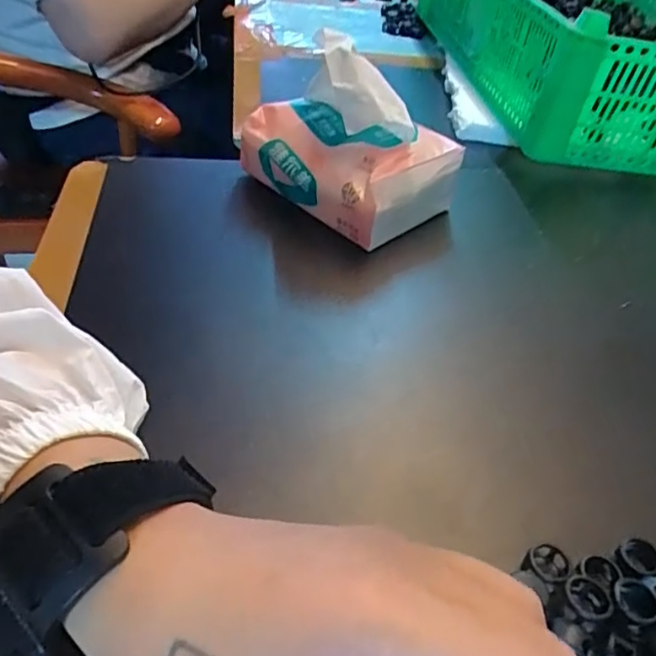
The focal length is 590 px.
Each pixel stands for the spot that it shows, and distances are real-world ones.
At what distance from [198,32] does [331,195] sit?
2.146 ft

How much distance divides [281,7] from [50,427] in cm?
82.7

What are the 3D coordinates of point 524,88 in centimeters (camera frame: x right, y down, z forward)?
(17.2, -21.0, 51.4)

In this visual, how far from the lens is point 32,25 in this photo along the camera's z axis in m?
0.739

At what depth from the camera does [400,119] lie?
369mm

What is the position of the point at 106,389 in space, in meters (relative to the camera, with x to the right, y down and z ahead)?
(-0.088, 0.024, 0.235)

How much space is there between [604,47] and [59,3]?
583mm

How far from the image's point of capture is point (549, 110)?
1.550ft

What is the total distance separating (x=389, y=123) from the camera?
1.227ft

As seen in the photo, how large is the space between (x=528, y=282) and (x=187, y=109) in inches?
24.60

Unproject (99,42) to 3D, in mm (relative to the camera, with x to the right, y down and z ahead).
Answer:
(-279, -349, 718)

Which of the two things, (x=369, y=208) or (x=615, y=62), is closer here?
(x=369, y=208)

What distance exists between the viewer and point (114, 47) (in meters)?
0.728

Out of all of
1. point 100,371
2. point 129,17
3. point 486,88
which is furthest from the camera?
point 129,17

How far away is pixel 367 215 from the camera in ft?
1.234

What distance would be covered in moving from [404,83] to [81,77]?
15.51 inches

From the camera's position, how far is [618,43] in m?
0.433

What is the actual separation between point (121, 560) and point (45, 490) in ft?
0.097

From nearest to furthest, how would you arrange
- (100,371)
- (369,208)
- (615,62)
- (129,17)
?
(100,371), (369,208), (615,62), (129,17)

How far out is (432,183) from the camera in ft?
1.322

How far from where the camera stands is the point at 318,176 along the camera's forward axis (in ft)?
1.293

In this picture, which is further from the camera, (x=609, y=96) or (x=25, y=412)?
(x=609, y=96)

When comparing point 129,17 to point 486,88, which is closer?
point 486,88
